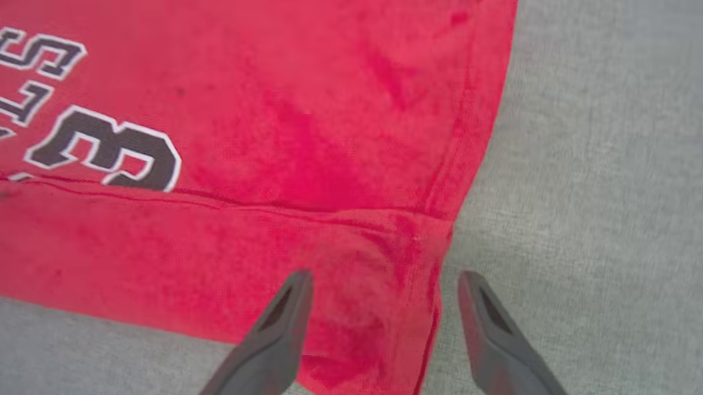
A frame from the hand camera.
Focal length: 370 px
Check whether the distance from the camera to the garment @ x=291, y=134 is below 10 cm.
no
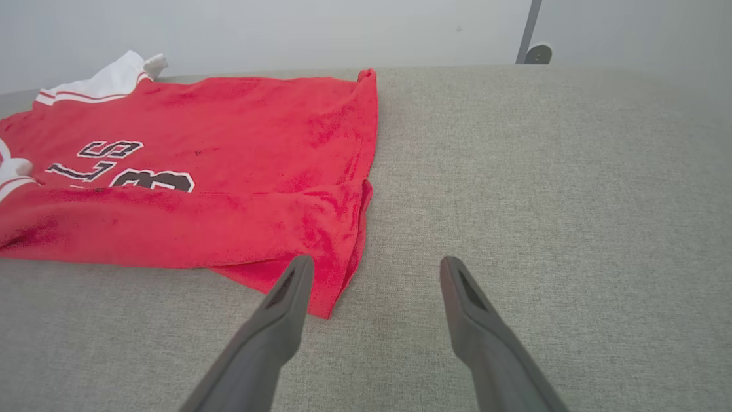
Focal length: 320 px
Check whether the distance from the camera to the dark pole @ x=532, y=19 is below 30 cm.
no
